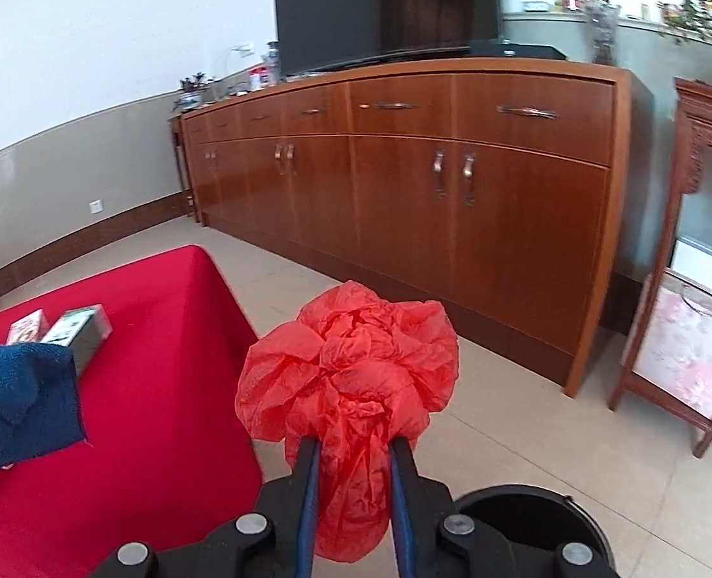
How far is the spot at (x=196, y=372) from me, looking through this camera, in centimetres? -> About 33.8 cm
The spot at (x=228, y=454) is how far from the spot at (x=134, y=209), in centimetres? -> About 275.8 cm
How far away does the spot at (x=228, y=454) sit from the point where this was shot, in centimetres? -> About 34.8 cm
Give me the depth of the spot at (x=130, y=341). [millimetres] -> About 369 mm
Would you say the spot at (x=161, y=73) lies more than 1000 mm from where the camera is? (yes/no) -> Yes
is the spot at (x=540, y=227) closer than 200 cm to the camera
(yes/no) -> Yes
